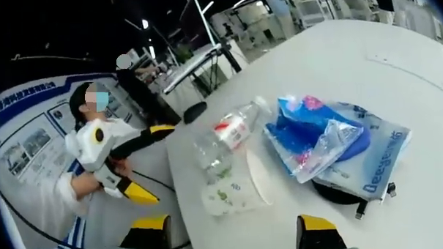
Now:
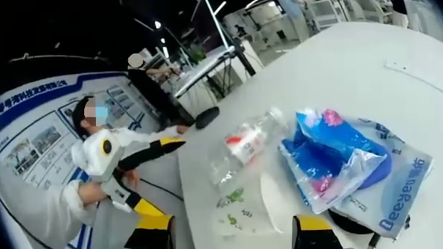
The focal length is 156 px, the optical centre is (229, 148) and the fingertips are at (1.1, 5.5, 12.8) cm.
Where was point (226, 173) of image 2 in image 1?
[215, 158]
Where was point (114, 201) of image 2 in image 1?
[105, 187]
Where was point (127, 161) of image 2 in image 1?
[119, 150]
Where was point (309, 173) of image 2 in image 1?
[292, 150]
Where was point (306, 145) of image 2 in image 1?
[288, 127]
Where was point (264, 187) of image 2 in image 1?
[252, 167]
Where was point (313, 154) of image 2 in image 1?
[295, 134]
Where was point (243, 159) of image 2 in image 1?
[230, 144]
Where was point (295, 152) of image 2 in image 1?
[278, 134]
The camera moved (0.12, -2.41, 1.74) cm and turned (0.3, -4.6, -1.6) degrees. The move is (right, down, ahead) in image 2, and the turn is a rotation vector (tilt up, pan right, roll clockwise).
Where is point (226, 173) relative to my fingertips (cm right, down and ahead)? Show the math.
Match in image 1: (215, 158)
Lens distortion: small
With the camera's turn undone = (215, 158) rotated by (-0.3, 4.6, 1.6) degrees = (227, 159)
Disparity in y = 159 - 173 = -14 px
Pixels from centre = 159 - 148 = 11 px
Depth = (focal length * move down - pixels from centre * move ahead) / disparity = (156 * (-2.41) - 11 * 1.74) / (-14) = (-375.96 - 19.14) / (-14) = -395.1 / (-14) = 28.2 cm
Right of the camera = (x - centre x) * depth / focal length = (226 - 229) * 28.2 / 156 = -0.5 cm
Down from the camera = (y - centre y) * depth / focal length = (173 - 148) * 28.2 / 156 = 4.5 cm
From the fingertips = (right, down, depth) - fingertips = (-0.5, 4.5, 28.2) - (1.1, 5.5, 12.8) = (-1.6, -1.0, 15.4) cm
Between the fingers? no
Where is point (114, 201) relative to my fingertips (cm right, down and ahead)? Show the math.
Match in image 1: (105, 187)
Lens distortion: too large to triangulate
Depth ~ 15.6 cm
Right of the camera ~ -15.4 cm
Down from the camera ~ 7.1 cm
From the fingertips = (right, down, depth) - fingertips = (-15.4, 7.1, 15.6) - (1.1, 5.5, 12.8) = (-16.5, 1.6, 2.8) cm
Between the fingers? no
